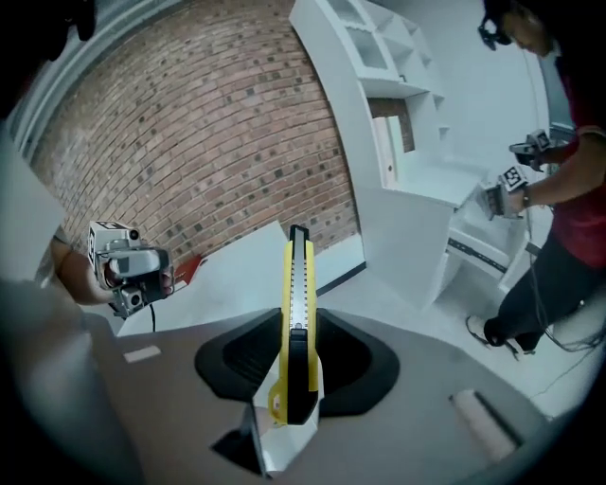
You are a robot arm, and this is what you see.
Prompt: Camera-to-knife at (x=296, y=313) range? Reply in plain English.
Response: I'd estimate 103 mm.

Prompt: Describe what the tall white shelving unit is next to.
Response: A brick wall

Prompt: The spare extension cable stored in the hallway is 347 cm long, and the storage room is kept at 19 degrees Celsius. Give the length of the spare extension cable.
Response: 347 cm

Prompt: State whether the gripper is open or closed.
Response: Closed around an object

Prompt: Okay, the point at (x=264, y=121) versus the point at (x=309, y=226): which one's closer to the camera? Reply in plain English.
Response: The point at (x=264, y=121) is closer.

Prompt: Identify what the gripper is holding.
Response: The gripper is holding a yellow and black utility knife.

